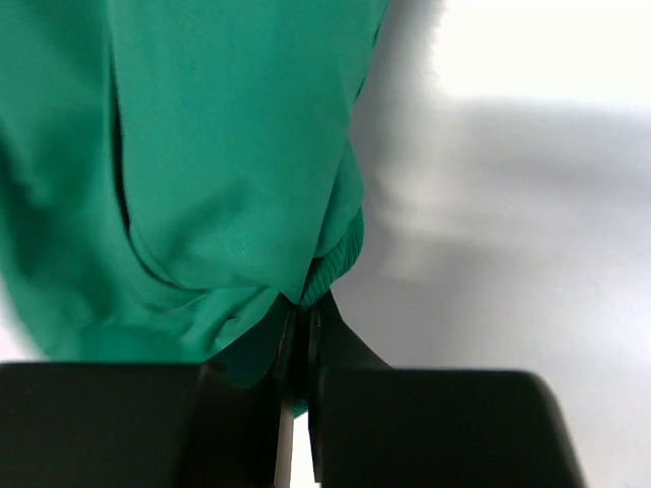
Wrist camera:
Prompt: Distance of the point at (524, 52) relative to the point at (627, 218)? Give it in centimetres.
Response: Close to 6.4cm.

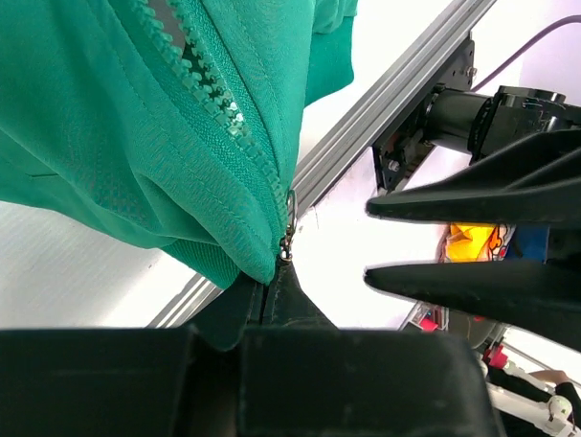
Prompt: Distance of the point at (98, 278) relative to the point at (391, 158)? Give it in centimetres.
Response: Close to 31.4cm.

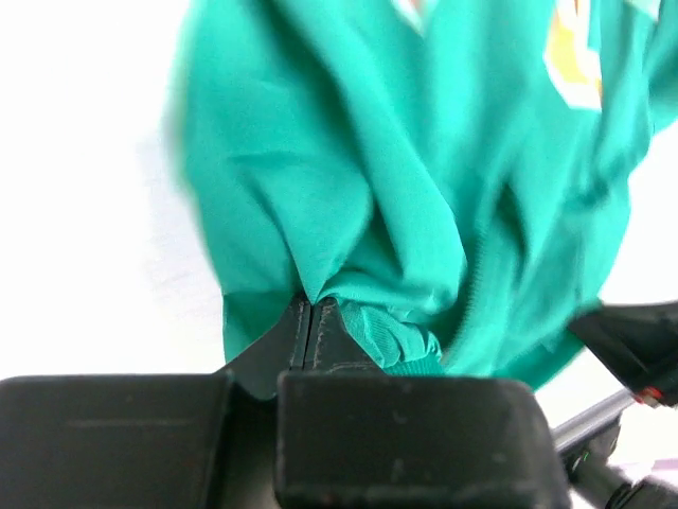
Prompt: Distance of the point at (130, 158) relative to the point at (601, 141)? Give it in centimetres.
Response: Close to 29.9cm.

